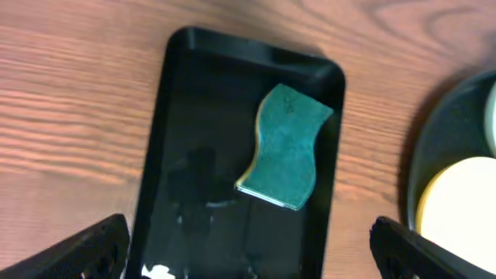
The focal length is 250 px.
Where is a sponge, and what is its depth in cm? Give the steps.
Pixel: (286, 147)
Endpoints: (269, 201), (302, 94)
Apparent span = √((302 - 269)² + (201 - 94)²) = 112 px
Real span ≈ 11.7 cm
Depth = focal length · real span / apparent span = 250 · 11.7 / 112 = 26.1 cm
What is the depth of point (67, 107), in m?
0.251
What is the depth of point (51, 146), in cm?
24.6
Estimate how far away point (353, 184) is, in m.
0.307
